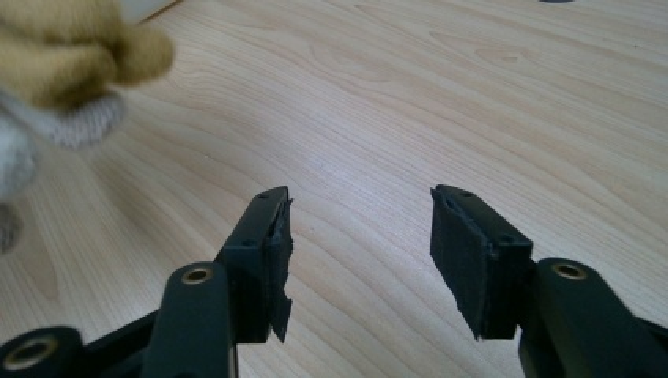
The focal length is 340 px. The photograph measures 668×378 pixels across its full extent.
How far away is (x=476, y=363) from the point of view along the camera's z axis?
0.14 meters

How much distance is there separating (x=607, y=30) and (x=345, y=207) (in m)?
0.22

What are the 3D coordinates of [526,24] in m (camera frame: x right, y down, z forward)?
(0.143, -0.121, 0.251)

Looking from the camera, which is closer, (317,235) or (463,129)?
(317,235)

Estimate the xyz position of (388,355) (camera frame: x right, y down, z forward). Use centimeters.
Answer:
(2.4, 7.1, 14.6)

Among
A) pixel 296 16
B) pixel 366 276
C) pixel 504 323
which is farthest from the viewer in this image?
pixel 296 16

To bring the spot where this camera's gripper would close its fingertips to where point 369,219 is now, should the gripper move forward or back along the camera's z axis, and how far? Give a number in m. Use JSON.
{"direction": "forward", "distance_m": 0.071}

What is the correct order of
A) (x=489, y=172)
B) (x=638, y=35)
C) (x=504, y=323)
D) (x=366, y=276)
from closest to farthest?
(x=504, y=323) → (x=366, y=276) → (x=489, y=172) → (x=638, y=35)

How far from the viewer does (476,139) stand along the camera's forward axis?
0.20 metres

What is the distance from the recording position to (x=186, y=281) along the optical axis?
0.07 meters

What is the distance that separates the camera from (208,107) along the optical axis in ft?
0.82

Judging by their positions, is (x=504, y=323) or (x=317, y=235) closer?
(x=504, y=323)

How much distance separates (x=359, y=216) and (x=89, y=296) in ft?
0.49

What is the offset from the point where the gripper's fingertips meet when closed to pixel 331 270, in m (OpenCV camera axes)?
(-0.010, 0.034, 0.058)

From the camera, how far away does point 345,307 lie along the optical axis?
0.16 m

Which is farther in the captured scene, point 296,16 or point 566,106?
point 296,16

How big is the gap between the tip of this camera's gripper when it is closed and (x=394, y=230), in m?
0.07

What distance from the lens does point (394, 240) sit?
0.17 meters

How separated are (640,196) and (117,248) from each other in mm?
280

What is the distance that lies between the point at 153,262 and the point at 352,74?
17.7cm

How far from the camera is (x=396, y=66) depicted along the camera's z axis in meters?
0.24

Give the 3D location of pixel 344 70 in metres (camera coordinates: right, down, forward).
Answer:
(0.008, -0.087, 0.252)

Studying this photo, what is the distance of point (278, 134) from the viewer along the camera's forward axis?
226 millimetres

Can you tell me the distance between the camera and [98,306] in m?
0.18

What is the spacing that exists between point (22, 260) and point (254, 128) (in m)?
0.16

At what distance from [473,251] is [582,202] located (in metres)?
0.14

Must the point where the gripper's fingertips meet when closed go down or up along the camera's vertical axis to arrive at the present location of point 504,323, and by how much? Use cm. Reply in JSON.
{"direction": "down", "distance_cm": 2.2}
